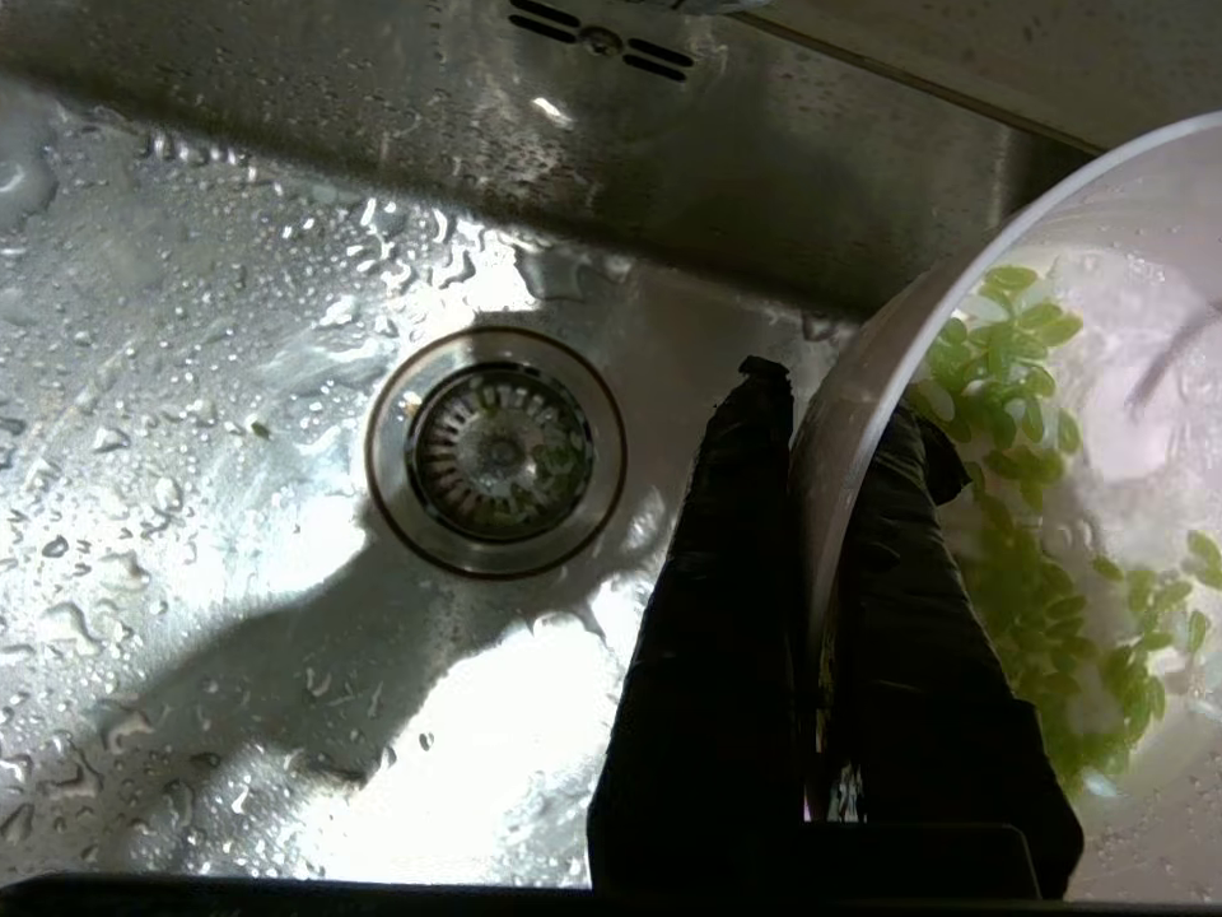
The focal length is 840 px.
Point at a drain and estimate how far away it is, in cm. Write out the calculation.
Pixel: (493, 437)
Endpoints: (368, 452), (624, 452)
Size in pixels = 624 - 368 = 256 px
Real size ~ 12.2 cm
Distance from the camera = focal length * real size / size in pixels = 840 * 12.2 / 256 = 40.0 cm
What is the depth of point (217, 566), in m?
0.379
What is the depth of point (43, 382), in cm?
35.9
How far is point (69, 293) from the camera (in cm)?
36.1
